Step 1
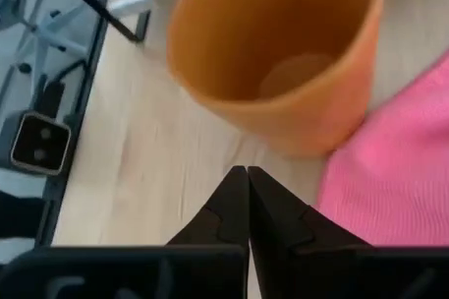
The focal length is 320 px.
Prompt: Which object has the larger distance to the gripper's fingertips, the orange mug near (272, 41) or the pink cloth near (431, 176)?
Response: The orange mug

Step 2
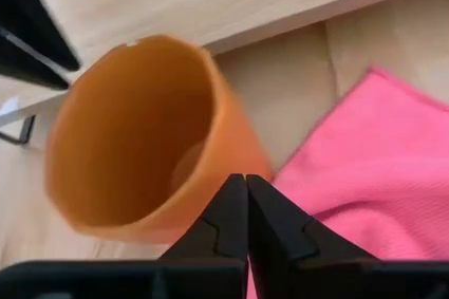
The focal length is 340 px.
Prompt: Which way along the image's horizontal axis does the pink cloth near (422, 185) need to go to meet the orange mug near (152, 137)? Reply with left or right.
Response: Left

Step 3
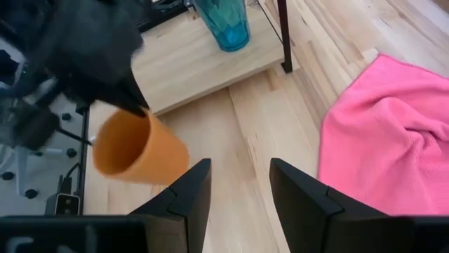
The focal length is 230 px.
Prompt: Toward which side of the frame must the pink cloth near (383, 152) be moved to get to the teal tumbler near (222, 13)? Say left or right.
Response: Left

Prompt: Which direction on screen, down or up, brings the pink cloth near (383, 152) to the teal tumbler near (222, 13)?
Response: Up

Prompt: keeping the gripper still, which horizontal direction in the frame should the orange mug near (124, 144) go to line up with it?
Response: Right

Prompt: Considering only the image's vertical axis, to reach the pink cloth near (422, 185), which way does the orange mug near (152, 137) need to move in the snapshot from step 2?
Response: Down

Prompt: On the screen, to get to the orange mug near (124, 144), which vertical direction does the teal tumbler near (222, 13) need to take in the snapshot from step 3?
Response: Down

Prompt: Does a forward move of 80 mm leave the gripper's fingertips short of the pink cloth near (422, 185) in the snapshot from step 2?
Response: No

